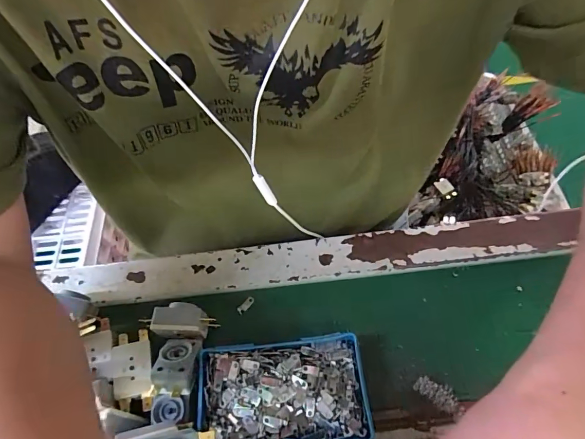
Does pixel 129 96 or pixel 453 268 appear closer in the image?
pixel 129 96

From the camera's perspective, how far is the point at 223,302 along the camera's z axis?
333 mm

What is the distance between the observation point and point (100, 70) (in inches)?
8.84

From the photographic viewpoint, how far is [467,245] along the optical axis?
1.093ft

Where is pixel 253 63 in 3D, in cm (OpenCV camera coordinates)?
(-2.4, -9.4, 23.6)

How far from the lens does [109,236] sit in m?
0.658

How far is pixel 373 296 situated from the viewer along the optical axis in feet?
1.062

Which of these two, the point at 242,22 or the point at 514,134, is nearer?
the point at 242,22

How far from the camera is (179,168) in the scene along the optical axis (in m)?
0.306

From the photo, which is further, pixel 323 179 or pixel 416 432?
pixel 323 179

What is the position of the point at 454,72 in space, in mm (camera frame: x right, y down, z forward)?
(112, -101, 270)

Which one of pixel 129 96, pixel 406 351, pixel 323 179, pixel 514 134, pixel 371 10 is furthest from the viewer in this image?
pixel 514 134

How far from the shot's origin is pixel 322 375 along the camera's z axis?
0.281 metres

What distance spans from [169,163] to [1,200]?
0.114m

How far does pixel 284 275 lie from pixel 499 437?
200 mm

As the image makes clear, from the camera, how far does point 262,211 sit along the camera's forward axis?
340mm

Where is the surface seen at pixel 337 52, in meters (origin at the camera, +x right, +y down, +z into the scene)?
(0.027, -0.099, 0.232)

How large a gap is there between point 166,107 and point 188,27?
0.061m

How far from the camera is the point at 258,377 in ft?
0.924

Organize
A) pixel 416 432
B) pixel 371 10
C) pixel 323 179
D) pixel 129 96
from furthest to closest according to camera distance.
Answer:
pixel 323 179 → pixel 416 432 → pixel 129 96 → pixel 371 10

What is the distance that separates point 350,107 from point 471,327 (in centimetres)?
19.2

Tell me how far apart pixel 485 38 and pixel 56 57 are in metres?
0.247

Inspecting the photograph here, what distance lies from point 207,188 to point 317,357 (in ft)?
0.524
